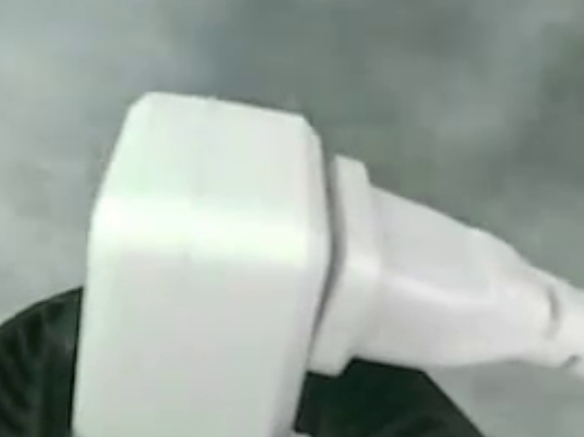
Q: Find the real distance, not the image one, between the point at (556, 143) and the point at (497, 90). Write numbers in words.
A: One centimetre.
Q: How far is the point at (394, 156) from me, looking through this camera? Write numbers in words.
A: Fourteen centimetres.
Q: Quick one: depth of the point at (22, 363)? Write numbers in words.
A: Eleven centimetres.
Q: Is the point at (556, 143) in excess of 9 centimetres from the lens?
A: Yes.
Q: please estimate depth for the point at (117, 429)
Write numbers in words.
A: Ten centimetres.
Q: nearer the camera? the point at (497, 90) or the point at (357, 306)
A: The point at (357, 306).
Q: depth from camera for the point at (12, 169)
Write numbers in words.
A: Fourteen centimetres.
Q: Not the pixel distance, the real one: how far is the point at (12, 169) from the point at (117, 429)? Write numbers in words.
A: Six centimetres.
